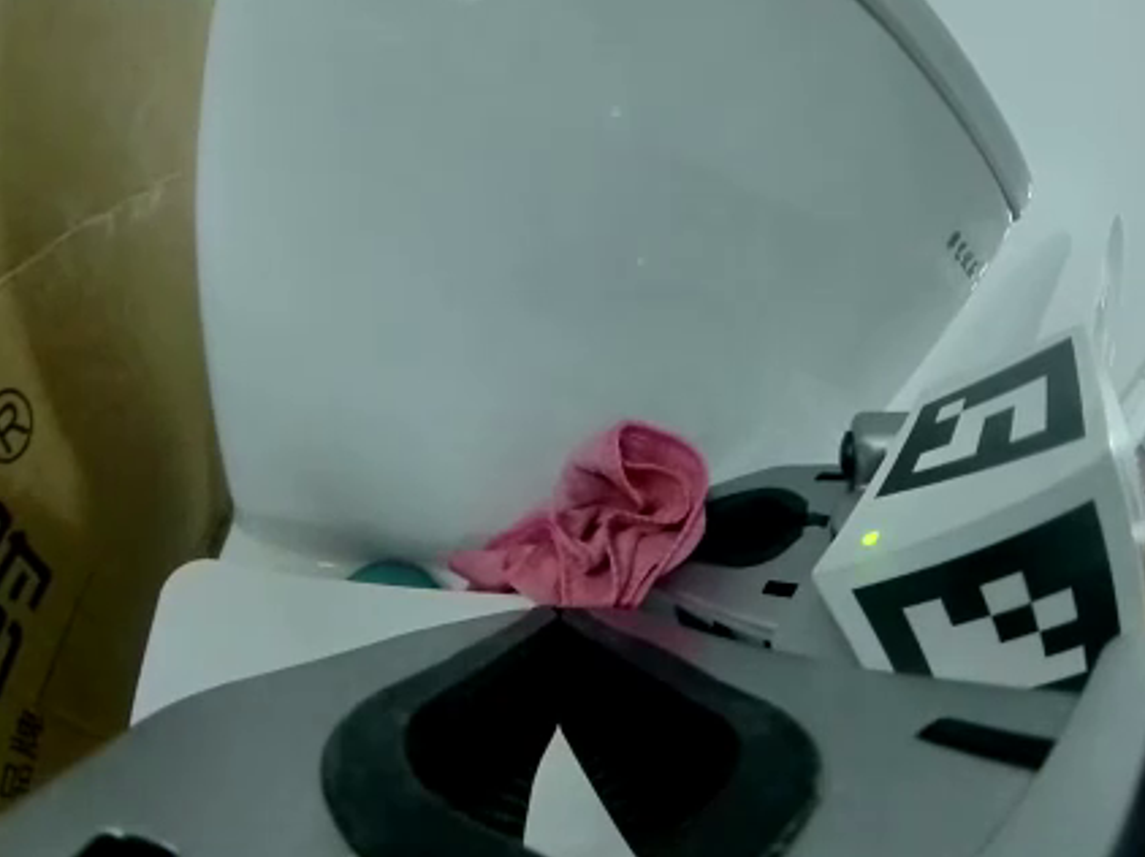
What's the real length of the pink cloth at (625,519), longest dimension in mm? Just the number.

94

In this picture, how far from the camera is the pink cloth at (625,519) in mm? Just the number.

163

